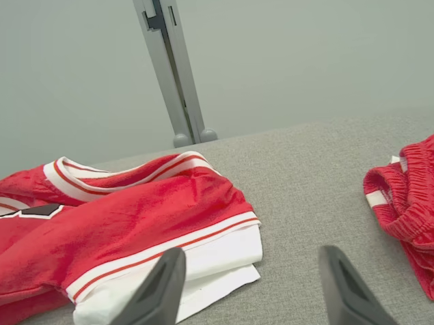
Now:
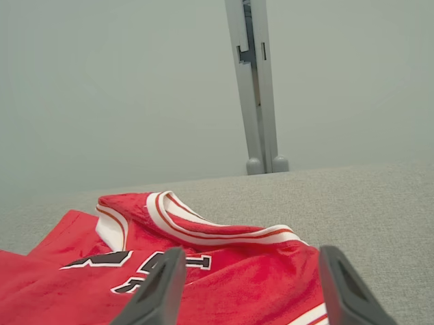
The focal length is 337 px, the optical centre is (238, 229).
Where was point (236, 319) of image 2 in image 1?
hidden
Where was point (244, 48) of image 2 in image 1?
[150, 13]
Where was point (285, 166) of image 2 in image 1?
[213, 139]
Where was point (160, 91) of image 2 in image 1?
[66, 68]
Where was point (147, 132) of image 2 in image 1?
[59, 116]
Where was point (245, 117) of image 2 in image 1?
[164, 90]
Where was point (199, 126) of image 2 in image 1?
[116, 104]
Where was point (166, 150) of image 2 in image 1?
[83, 134]
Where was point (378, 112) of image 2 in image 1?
[299, 75]
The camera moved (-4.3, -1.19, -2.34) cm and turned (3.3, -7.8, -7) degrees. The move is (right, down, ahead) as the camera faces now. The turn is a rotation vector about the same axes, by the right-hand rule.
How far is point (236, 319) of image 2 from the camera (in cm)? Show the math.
In image 1: hidden, so can't triangulate
Depth ≈ 27.1 cm
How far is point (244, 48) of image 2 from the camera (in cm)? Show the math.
In image 1: (150, 13)
Lens distortion: too large to triangulate
Depth ≈ 73.9 cm
